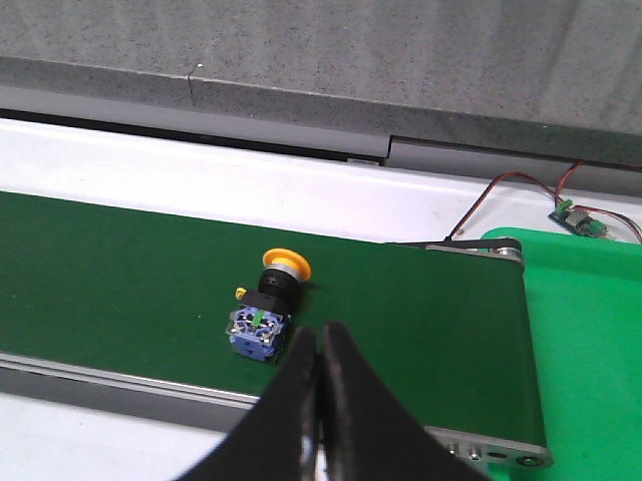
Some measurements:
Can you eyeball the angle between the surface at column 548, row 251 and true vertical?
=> 19°
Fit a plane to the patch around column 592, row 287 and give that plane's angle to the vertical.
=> 89°
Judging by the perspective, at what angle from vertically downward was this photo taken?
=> 42°
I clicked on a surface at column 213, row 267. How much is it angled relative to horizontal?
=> 1°
